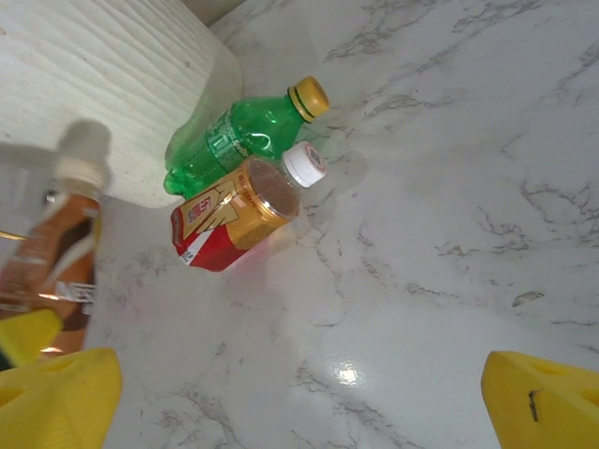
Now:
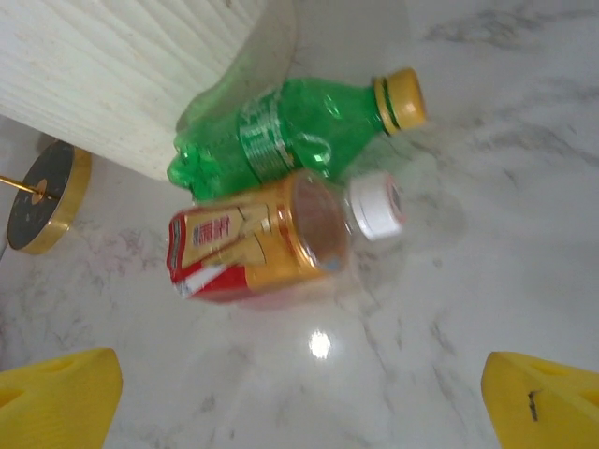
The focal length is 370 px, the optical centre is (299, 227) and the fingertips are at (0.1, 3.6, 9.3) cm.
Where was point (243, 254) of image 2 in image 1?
[223, 216]
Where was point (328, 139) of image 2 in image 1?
[268, 134]
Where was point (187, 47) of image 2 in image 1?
[163, 97]
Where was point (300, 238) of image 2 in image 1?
[259, 196]
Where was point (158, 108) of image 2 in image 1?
[150, 144]
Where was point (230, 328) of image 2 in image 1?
[228, 290]
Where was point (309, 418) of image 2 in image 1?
[291, 326]
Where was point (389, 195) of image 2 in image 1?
[308, 153]
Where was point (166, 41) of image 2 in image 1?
[148, 95]
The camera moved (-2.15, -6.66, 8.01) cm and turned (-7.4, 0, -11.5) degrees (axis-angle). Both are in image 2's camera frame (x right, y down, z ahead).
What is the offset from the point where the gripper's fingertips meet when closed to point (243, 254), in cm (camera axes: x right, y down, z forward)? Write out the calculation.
Same point in image 1: (223, 216)
Lens distortion: small
With the camera's turn undone = (223, 216) rotated by (7.4, 0, 11.5) degrees = (230, 153)
Parallax in y = 153 − 254 = -101 px
Pixels from centre = 153 − 227 = -74 px
Depth = (focal length × move down − pixels from centre × move ahead) ÷ parallax = (370 × (-6.66) − (-74) × 8.01) ÷ (-101) = (-2464.2 − (-592.74)) ÷ (-101) = -1871.46 ÷ (-101) = 18.5 cm
Right of the camera = (x − centre x) × depth ÷ focal length = (243 − 299) × 18.5 ÷ 370 = -2.8 cm
Down from the camera = (y − centre y) × depth ÷ focal length = (254 − 227) × 18.5 ÷ 370 = 1.4 cm
From the fingertips = (right, down, depth) − fingertips = (-2.8, 1.4, 18.5) − (0.1, 3.6, 9.3) = (-2.9, -2.2, 9.2) cm
Between the fingers? no
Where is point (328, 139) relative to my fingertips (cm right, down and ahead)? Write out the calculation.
Same point in image 1: (268, 134)
Lens distortion: small
With the camera's turn undone = (268, 134) rotated by (7.4, 0, 11.5) degrees = (292, 77)
Parallax in y = 77 − 139 = -62 px
Pixels from centre = 77 − 227 = -150 px
Depth = (focal length × move down − pixels from centre × move ahead) ÷ parallax = (370 × (-6.66) − (-150) × 8.01) ÷ (-62) = (-2464.2 − (-1201.5)) ÷ (-62) = -1262.7 ÷ (-62) = 20.4 cm
Right of the camera = (x − centre x) × depth ÷ focal length = (328 − 299) × 20.4 ÷ 370 = 1.6 cm
Down from the camera = (y − centre y) × depth ÷ focal length = (139 − 227) × 20.4 ÷ 370 = -4.9 cm
From the fingertips = (right, down, depth) − fingertips = (1.6, -4.9, 20.4) − (0.1, 3.6, 9.3) = (1.5, -8.5, 11.1) cm
Between the fingers? no
